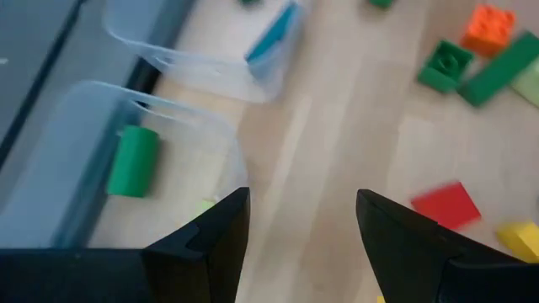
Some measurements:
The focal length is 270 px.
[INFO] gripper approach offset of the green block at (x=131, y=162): 12 cm.
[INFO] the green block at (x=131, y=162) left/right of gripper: Left.
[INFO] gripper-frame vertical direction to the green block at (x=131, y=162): Down.
